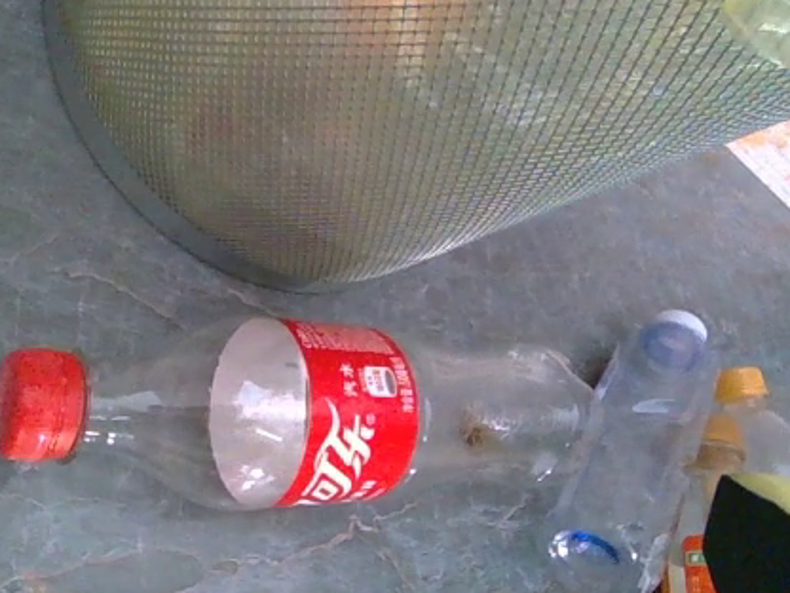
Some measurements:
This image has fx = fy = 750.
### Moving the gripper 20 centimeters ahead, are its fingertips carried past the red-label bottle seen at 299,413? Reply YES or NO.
YES

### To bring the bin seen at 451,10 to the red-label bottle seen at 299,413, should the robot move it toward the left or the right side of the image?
left

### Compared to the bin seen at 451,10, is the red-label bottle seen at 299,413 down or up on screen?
down

